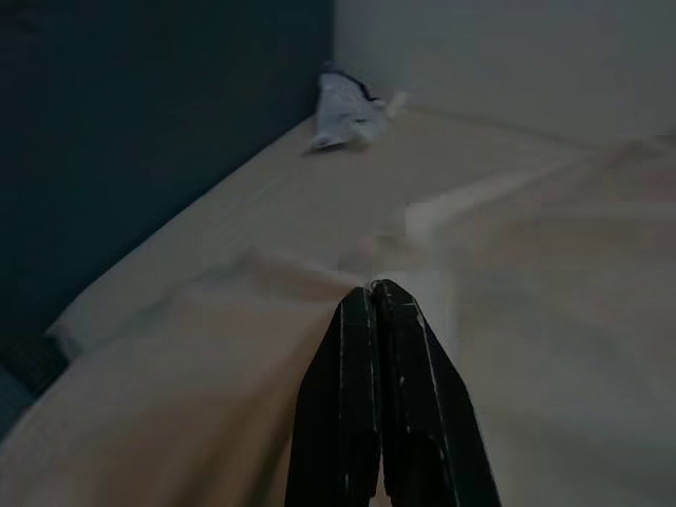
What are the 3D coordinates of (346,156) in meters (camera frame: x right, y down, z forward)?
(0.008, -0.191, 0.856)

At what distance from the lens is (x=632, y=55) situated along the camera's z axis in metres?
0.80

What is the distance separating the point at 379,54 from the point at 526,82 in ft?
1.05

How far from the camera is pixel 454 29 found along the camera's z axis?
869 mm

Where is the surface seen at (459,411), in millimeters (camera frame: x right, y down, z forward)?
(19, 25, 69)

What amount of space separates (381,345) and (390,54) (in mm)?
992

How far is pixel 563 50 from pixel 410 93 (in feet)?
1.04

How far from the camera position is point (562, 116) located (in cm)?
89.4

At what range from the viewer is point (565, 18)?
80.6 centimetres

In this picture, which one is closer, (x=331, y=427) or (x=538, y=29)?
(x=331, y=427)

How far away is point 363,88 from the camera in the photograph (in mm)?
1001

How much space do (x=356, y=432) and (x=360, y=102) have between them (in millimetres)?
950

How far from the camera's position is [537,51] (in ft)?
2.77

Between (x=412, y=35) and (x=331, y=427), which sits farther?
(x=412, y=35)

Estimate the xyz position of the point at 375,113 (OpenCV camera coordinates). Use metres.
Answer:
(0.072, -0.309, 0.950)

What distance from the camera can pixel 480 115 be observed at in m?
0.96

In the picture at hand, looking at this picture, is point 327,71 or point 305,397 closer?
point 305,397

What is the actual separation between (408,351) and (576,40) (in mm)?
957

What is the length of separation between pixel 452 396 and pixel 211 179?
807 millimetres

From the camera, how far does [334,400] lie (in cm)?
6.9

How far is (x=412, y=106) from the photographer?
1.01 m
